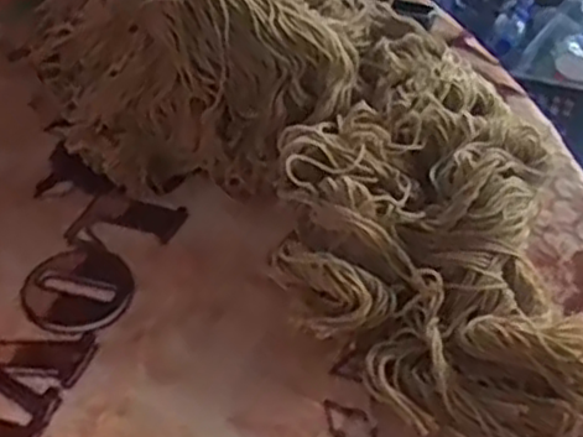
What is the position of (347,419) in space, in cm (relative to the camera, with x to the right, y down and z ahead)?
(2.7, 9.6, 41.2)

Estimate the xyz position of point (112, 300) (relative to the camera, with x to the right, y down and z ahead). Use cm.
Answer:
(-9.6, 4.4, 46.9)

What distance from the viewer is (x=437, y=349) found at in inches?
16.55

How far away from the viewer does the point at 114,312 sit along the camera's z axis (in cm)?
46.3

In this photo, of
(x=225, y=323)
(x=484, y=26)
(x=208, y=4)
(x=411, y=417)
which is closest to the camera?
(x=411, y=417)

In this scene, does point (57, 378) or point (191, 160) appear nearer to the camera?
point (57, 378)

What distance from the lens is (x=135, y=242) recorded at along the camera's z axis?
50.0 cm

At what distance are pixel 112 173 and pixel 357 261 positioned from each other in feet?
0.558

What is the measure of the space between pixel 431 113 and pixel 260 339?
16.9 cm

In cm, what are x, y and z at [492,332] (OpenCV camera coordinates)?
(9.9, 5.6, 41.7)

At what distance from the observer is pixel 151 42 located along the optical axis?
515mm

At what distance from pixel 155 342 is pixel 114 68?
0.179 metres

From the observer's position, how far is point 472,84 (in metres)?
0.544

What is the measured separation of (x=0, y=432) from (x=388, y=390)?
18.4cm

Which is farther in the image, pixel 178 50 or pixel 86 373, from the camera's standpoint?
pixel 178 50

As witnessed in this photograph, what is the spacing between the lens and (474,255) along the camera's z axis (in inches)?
17.65

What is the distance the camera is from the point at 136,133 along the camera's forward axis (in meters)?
0.534

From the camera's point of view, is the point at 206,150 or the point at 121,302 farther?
the point at 206,150

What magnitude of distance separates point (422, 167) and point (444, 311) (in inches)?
3.82

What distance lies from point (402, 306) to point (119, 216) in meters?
0.184

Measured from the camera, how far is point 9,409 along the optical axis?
42.5cm

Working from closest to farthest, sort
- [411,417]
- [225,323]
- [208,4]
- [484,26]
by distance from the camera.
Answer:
[411,417] → [225,323] → [208,4] → [484,26]

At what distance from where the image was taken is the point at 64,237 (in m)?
0.504
